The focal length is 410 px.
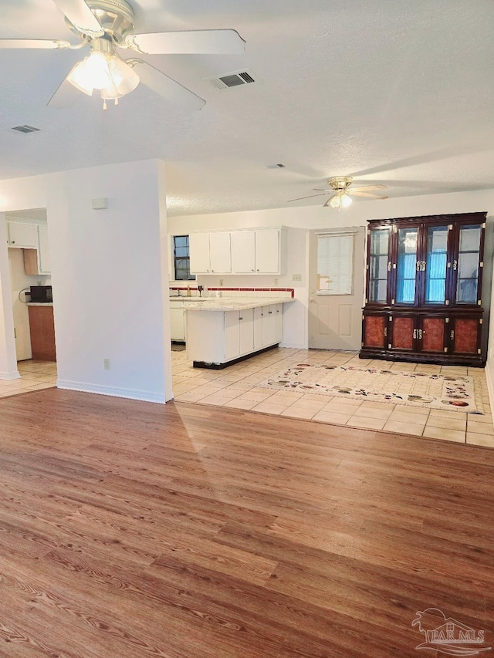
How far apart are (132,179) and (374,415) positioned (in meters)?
3.34

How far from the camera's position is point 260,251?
715cm

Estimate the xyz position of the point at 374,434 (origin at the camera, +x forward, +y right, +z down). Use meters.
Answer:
(3.41, 1.06, 0.88)

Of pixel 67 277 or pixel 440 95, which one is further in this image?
pixel 67 277

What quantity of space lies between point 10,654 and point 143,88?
9.19 ft

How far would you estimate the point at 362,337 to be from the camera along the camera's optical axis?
647cm

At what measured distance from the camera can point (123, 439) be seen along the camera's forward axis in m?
3.38

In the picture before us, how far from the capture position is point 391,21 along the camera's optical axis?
188 centimetres

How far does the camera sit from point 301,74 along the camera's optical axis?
2365 millimetres

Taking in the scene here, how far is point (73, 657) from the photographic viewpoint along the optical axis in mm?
1431

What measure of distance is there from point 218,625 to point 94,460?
1.76 m

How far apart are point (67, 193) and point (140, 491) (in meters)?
3.51

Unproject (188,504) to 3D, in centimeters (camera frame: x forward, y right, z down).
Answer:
(239, -34, 102)

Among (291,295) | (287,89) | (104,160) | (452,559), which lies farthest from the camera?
(291,295)

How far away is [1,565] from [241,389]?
3.05 meters

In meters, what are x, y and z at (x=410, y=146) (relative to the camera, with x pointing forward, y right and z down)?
(3.66, 1.45, -1.63)

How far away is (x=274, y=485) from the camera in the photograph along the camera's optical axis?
2.60m

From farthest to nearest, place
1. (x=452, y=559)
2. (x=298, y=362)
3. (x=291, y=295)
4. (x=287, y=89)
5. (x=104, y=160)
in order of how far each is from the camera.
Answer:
(x=291, y=295) > (x=298, y=362) > (x=104, y=160) > (x=287, y=89) > (x=452, y=559)

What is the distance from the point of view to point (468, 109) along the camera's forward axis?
2.87 meters

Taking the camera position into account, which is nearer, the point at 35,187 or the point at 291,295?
the point at 35,187

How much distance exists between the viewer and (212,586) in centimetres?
175

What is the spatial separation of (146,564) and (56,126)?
3.06 meters

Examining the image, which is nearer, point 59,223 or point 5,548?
point 5,548
